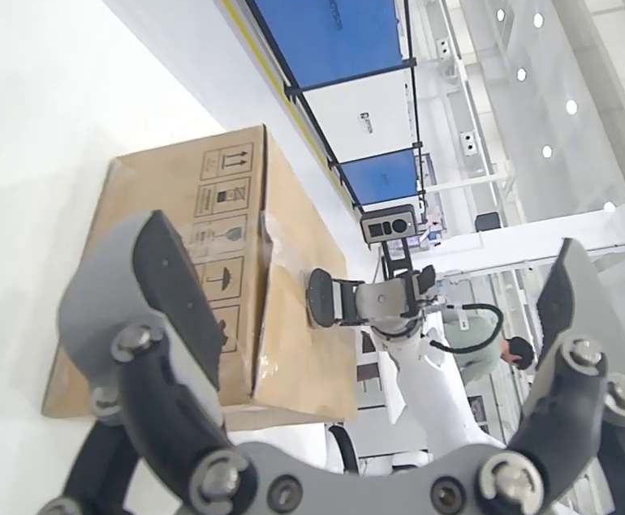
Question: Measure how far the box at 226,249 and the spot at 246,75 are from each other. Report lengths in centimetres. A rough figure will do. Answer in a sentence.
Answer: The distance separating the box at 226,249 and the spot at 246,75 is roughly 255 centimetres.

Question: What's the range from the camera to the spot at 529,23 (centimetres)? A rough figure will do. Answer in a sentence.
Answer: From the lens, the spot at 529,23 is about 589 centimetres away.

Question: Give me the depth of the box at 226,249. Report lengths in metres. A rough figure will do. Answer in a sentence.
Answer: The camera sees the box at 226,249 at a depth of 0.31 metres.

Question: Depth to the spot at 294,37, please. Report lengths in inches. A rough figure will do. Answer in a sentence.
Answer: From the viewpoint of this photo, the spot at 294,37 is 109 inches away.

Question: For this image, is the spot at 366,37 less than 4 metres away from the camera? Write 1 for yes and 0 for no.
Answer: 1

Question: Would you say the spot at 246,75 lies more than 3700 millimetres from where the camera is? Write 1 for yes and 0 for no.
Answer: 0

